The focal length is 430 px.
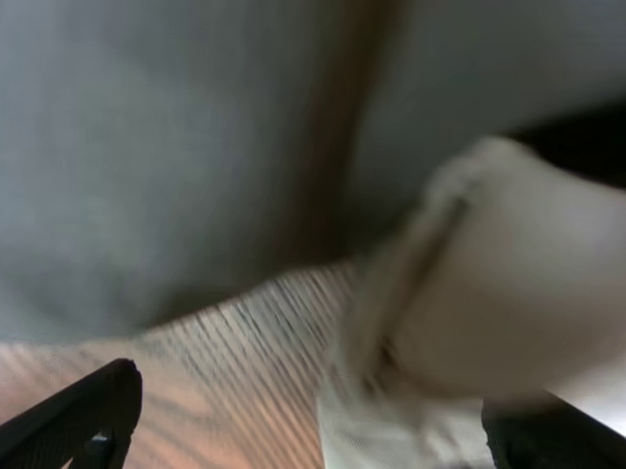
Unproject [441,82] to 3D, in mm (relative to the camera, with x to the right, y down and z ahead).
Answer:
(29, -34, 96)

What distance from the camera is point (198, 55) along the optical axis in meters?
0.089

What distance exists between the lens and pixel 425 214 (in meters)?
0.104

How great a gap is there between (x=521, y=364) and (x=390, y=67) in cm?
8.1

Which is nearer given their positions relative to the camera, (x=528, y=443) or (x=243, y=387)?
(x=528, y=443)

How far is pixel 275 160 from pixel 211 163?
0.049 feet

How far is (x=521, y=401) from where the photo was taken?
0.080 metres

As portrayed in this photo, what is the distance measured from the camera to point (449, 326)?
108 mm

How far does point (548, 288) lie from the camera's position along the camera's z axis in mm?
102

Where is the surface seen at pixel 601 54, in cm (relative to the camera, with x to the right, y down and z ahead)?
(6.2, -3.9, 9.0)

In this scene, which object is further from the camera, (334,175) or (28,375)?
(28,375)

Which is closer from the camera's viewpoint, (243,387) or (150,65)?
(150,65)

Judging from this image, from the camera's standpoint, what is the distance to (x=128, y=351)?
0.433 feet

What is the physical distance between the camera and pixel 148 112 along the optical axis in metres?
0.093

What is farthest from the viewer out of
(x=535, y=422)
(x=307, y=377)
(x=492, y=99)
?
(x=307, y=377)

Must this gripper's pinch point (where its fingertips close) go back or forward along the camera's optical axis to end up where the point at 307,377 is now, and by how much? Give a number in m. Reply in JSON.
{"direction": "forward", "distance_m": 0.029}

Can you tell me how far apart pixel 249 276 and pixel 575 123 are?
8.8 cm

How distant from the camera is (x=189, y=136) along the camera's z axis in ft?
0.315

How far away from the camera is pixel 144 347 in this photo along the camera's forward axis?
0.130m

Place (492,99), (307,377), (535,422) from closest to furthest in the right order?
(535,422) < (492,99) < (307,377)

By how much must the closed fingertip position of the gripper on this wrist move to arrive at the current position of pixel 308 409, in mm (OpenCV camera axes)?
(-1, 19, 33)

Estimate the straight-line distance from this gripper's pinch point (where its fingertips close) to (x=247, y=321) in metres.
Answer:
0.033

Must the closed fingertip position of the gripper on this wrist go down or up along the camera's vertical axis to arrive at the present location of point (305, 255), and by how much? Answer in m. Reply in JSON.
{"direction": "up", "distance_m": 0.028}

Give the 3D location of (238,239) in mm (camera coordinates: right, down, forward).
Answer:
(-19, 1, 110)

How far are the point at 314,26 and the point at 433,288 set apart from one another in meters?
0.067

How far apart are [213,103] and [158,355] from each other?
0.263ft

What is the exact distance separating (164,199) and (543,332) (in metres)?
0.099
